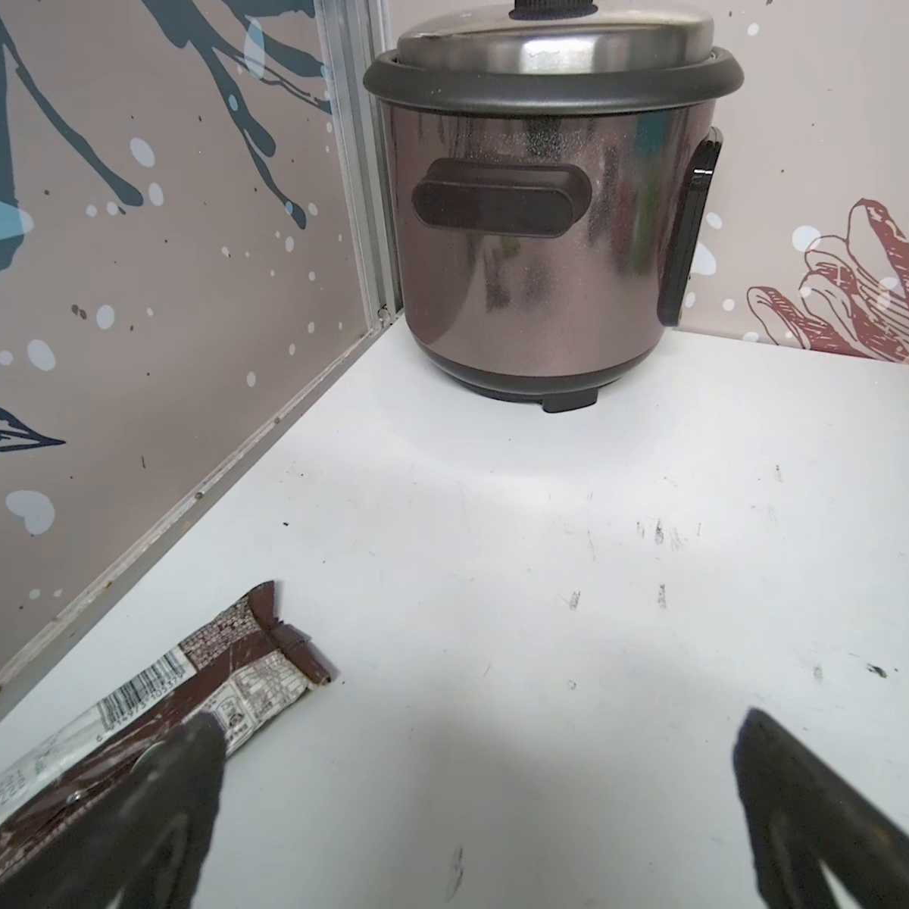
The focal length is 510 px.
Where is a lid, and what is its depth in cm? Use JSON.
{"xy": [535, 35], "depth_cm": 22.0}
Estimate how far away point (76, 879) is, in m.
0.06
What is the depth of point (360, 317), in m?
0.52
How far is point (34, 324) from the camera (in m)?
0.26
